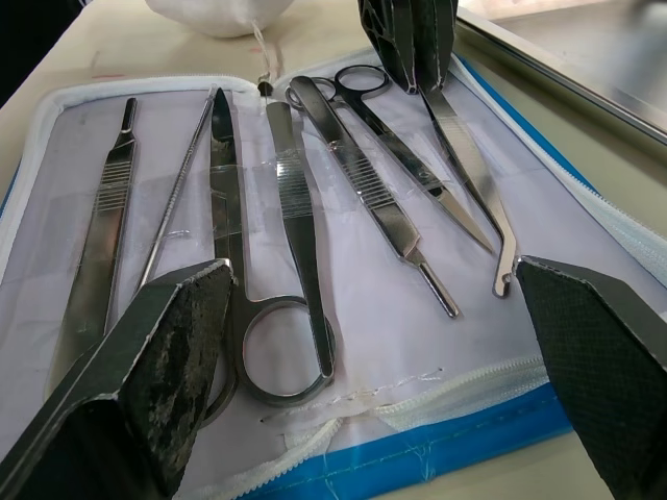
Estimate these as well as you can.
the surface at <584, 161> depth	13.1 centimeters
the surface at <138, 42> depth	23.4 centimeters
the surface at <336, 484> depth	7.7 centimeters
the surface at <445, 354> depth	9.2 centimeters
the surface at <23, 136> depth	16.1 centimeters
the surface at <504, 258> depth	10.7 centimeters
